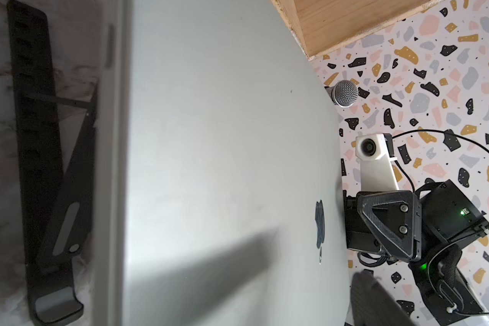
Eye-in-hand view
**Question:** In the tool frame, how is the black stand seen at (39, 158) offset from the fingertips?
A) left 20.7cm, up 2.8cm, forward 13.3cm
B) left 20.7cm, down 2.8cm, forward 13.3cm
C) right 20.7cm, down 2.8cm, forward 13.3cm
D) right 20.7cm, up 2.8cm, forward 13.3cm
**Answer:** B

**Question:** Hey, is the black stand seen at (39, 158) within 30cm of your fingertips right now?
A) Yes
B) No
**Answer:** A

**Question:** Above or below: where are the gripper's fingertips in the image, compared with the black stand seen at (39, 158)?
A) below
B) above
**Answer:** A

